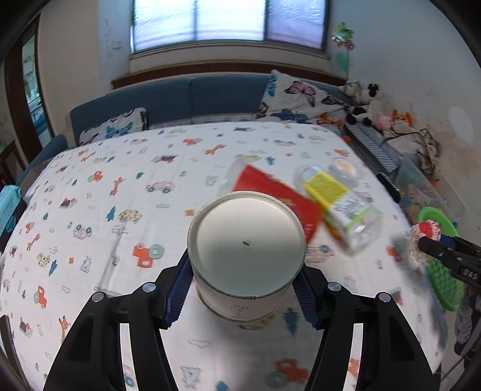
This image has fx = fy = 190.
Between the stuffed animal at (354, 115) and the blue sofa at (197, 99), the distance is 1.068 metres.
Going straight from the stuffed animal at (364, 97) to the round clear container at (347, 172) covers 1.119 metres.
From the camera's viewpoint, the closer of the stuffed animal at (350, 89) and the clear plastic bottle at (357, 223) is the clear plastic bottle.
